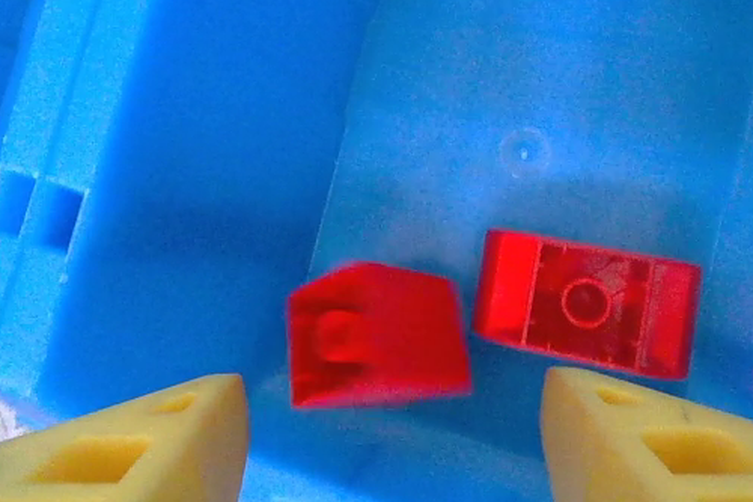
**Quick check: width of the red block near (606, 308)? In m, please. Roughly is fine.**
0.03 m.

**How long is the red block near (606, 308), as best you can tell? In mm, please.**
57 mm.

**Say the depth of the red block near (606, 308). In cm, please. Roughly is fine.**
16 cm.

